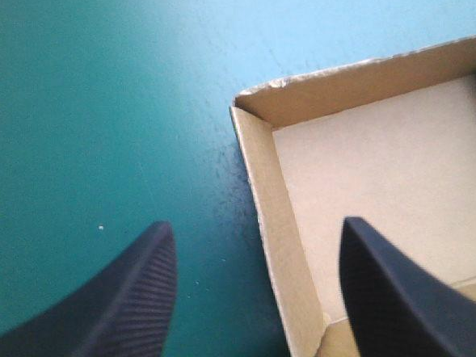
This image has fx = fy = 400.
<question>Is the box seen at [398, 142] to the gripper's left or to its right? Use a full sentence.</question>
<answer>Relative to the end effector, the box seen at [398, 142] falls on the right.</answer>
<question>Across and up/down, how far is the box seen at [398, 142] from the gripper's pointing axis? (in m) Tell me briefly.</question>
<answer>Move the gripper 0.135 m right and 0.060 m down.</answer>
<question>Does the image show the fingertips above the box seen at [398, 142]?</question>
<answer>No.</answer>
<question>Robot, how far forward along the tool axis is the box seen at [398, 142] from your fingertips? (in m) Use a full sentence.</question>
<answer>Only counting the approach direction, the box seen at [398, 142] is forward of the fingertip plane by 0.247 m.</answer>
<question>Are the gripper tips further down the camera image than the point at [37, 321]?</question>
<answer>No.</answer>
